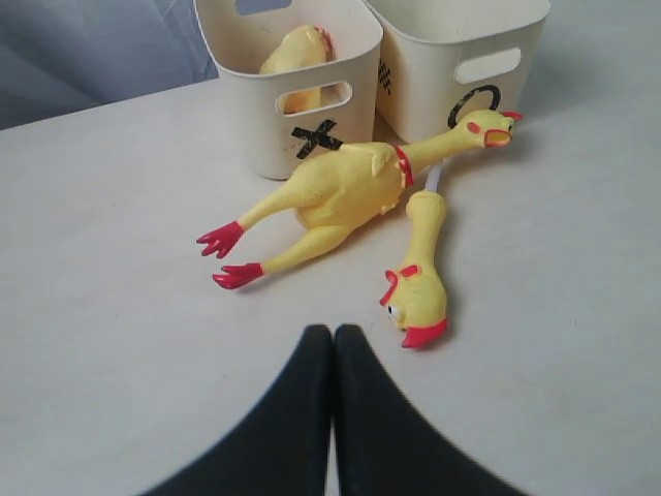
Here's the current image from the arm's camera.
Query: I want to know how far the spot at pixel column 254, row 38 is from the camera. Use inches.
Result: Approx. 27.5 in.
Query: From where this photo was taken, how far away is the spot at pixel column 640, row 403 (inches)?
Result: Approx. 15.9 in.
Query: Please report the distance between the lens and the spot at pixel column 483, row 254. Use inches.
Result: Approx. 20.0 in.
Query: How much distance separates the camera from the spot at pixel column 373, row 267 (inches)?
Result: Approx. 19.8 in.
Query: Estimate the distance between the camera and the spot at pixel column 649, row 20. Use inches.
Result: Approx. 31.8 in.
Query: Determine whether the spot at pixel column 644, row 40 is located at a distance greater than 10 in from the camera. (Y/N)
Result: Y.
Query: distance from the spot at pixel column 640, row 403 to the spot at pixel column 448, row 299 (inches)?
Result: Approx. 6.6 in.
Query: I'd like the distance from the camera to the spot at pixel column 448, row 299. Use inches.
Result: Approx. 18.7 in.
